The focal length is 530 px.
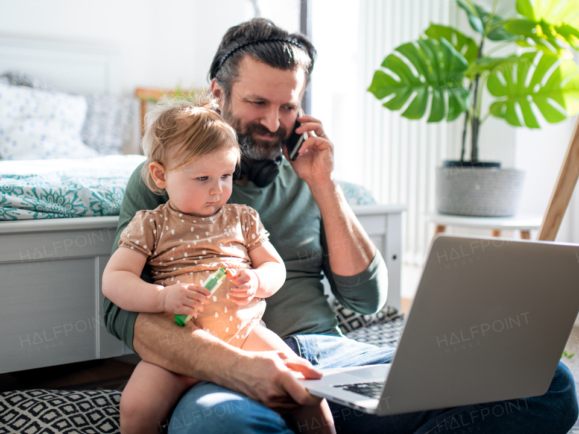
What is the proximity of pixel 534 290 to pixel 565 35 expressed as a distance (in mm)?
1575

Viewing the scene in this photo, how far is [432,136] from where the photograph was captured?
3107 mm

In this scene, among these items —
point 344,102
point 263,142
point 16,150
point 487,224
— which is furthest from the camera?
point 344,102

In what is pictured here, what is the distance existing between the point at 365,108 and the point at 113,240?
2.54 metres

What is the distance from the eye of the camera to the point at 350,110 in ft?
11.9

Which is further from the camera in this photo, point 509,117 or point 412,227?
point 412,227

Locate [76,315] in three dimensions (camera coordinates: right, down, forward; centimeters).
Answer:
(-48, 22, 119)

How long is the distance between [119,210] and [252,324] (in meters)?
0.56

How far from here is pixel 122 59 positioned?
3.37 meters

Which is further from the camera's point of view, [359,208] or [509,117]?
[509,117]

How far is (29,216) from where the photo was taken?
116cm

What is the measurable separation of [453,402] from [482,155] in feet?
7.68

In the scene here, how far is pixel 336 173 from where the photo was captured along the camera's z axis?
151 inches

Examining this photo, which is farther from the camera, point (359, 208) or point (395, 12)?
point (395, 12)

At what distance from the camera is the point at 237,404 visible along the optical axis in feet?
2.43

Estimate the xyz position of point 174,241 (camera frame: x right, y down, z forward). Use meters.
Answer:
(-0.20, 0.04, 0.90)

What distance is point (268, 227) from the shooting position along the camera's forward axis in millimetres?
1143

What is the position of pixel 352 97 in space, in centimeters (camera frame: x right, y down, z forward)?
(43, -82, 361)

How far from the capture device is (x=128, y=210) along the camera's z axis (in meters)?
1.01

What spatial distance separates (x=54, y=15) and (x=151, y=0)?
2.09ft

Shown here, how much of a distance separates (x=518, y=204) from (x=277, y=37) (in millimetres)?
1446

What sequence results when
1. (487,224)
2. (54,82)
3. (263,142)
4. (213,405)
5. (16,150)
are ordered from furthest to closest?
(54,82) → (16,150) → (487,224) → (263,142) → (213,405)

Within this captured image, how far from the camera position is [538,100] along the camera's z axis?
2097 millimetres
